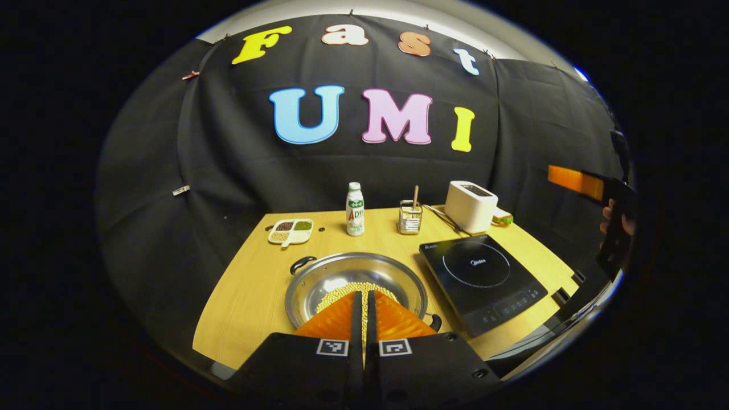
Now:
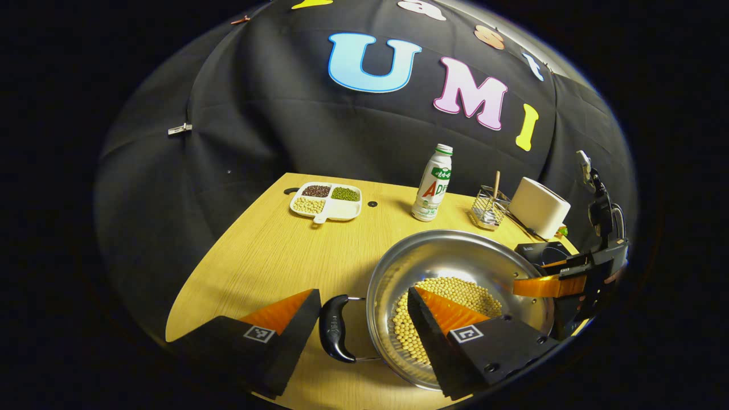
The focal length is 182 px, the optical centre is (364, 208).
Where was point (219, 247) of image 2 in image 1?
[232, 267]
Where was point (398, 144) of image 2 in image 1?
[341, 178]
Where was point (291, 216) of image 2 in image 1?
[269, 244]
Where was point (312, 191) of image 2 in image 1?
[282, 226]
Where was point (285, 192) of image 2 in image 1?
[265, 229]
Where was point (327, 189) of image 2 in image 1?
[291, 224]
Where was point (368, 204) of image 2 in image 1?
[318, 230]
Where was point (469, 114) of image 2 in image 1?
[396, 137]
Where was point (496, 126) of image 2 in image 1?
[426, 140]
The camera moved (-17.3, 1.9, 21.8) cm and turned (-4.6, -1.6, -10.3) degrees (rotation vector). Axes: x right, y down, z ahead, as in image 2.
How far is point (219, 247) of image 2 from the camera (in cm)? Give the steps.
Same point in image 1: (232, 267)
Lens distortion: too large to triangulate
Depth ≈ 23.9 cm
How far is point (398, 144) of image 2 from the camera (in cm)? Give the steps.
Same point in image 1: (341, 178)
Lens distortion: too large to triangulate
Depth ≈ 62.2 cm
